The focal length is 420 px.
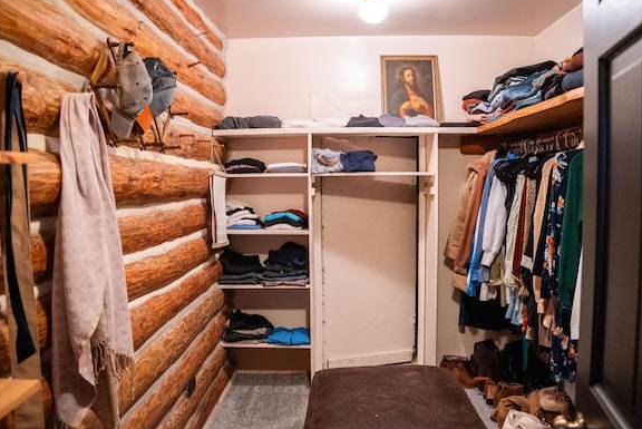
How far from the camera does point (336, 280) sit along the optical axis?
129 inches

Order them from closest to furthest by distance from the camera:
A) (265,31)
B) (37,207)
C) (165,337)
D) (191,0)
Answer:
(37,207) < (165,337) < (191,0) < (265,31)

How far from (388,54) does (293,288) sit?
1.93m

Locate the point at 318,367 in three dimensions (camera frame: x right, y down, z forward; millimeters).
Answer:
(-19, 1129, 3077)

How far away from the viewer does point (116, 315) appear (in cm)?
142

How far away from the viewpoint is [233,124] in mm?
2946

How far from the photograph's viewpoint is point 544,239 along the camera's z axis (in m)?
2.02

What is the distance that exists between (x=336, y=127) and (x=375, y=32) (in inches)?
34.6

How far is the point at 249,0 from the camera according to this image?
8.47 ft

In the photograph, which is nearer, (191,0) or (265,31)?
(191,0)

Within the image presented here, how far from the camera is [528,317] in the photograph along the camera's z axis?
7.46 ft

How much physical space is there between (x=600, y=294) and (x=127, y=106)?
1562mm

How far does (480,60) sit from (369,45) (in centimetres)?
88

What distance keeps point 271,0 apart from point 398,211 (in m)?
1.75

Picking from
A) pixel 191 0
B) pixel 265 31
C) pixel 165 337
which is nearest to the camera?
pixel 165 337

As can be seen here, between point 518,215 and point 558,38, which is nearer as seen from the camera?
point 518,215

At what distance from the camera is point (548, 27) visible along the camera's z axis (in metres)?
2.97

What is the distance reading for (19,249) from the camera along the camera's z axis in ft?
3.39

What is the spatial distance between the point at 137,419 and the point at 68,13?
160 cm

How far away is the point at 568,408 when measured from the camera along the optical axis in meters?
2.18

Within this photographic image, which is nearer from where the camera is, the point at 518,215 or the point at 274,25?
the point at 518,215

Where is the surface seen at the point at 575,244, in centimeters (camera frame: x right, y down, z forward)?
(113, 13, 181)

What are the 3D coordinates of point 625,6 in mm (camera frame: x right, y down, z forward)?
(571, -390, 762)
